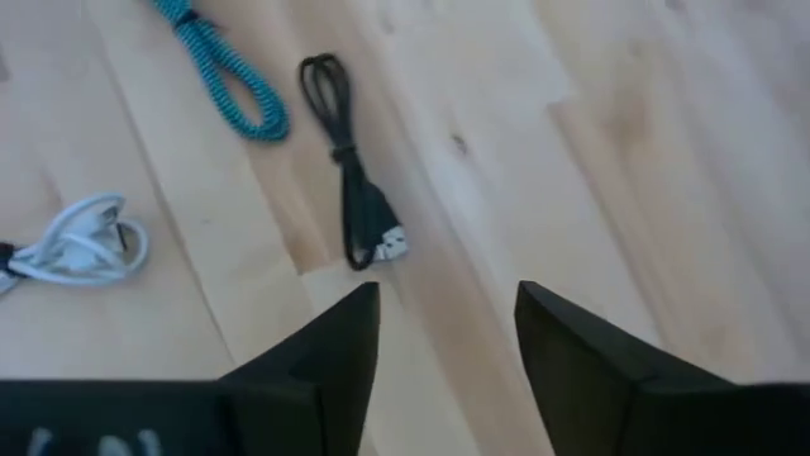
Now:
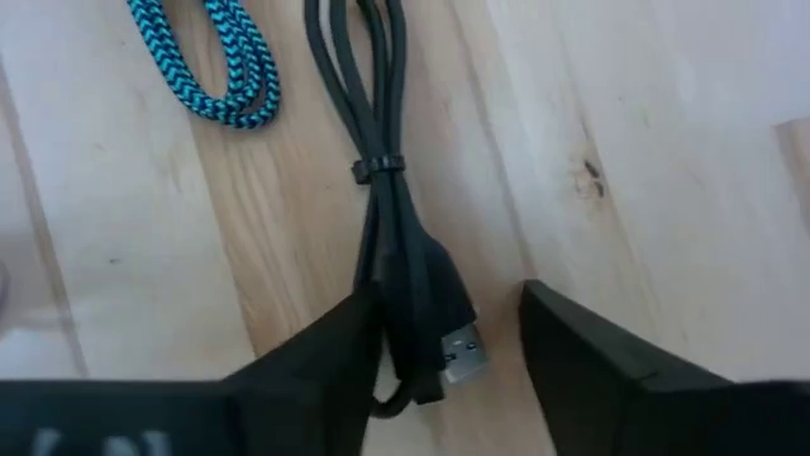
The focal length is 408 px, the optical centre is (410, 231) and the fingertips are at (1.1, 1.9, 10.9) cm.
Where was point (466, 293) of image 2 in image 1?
[393, 212]
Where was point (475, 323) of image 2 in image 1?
[402, 228]
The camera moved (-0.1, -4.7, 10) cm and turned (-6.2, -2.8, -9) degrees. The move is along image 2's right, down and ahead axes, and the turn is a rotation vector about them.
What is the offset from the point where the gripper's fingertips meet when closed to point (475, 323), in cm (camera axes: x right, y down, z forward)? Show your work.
In image 1: (402, 228)
Lens distortion: small
Corrected for the turn = (402, 228) rotated by (6.2, 2.8, 9) degrees = (426, 184)
Parallax in y = 184 - 323 = -139 px
Pixels from centre = 184 - 231 = -47 px
Depth = (focal length × move down - pixels from centre × move ahead) / parallax = (408 × (-4.7) - (-47) × 10) / (-139) = (-1917.6 - (-470)) / (-139) = -1447.6 / (-139) = 10.4 cm
Right of the camera = (x - centre x) × depth / focal length = (475 - 410) × 10.4 / 408 = 1.7 cm
Down from the camera = (y - centre y) × depth / focal length = (323 - 231) × 10.4 / 408 = 2.3 cm
From the fingertips = (right, down, depth) - fingertips = (1.7, 2.3, 10.4) - (1.1, 1.9, 10.9) = (0.6, 0.4, -0.5) cm
Between the fingers? yes
